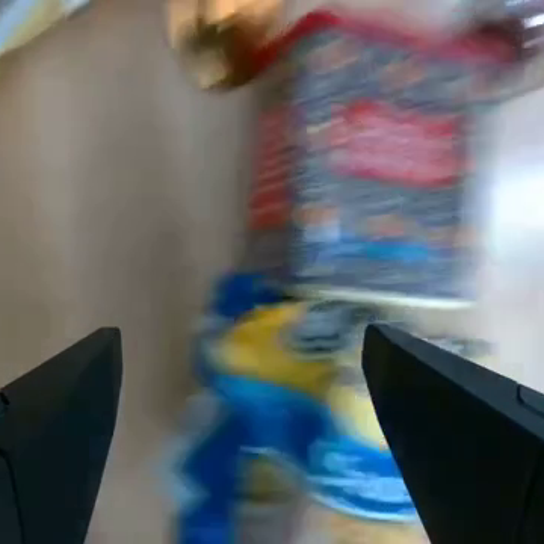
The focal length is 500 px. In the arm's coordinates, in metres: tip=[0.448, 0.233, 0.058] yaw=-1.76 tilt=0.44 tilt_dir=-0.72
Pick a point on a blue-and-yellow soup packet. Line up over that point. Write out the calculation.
Blue-and-yellow soup packet: at (293, 416)
Spot straight below the gripper: (224, 338)
Gap right in the image ≈ 0.017 m
Gap up in the image ≈ -0.020 m
Image right, in the arm's axes = (cos(yaw), sin(yaw)) = (cos(-1.76), sin(-1.76)) = (-0.188, -0.982)
Image up, in the arm's axes = (-sin(yaw), cos(yaw)) = (0.982, -0.188)
Move = gap right * image right + gap up * image up = 0.017 * (-0.188, -0.982) + (-0.020) * (0.982, -0.188) = (-0.023, -0.013) m
Target = tip + move = (0.448, 0.233) + (-0.023, -0.013) = (0.425, 0.220) m
Distance to move = sqrt((-0.023)^2 + (-0.013)^2) = 0.026 m
Lined up before the move (within 0.02 m)? 0.026 >= 0.02, so no
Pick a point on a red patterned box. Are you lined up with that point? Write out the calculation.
Red patterned box: at (377, 165)
Spot straight below the gripper: (224, 338)
Gap right in the image ≈ 0.044 m
Gap up in the image ≈ 0.048 m
Image right, in the arm's axes = (cos(yaw), sin(yaw)) = (cos(-1.76), sin(-1.76)) = (-0.188, -0.982)
Image up, in the arm's axes = (-sin(yaw), cos(yaw)) = (0.982, -0.188)
Move = gap right * image right + gap up * image up = 0.044 * (-0.188, -0.982) + 0.048 * (0.982, -0.188) = (0.039, -0.052) m
Target = tip + move = (0.448, 0.233) + (0.039, -0.052) = (0.487, 0.181) m
Distance to move = sqrt(0.039^2 + (-0.052)^2) = 0.065 m
Lined up (within 0.02 m)? 0.065 >= 0.02, so no
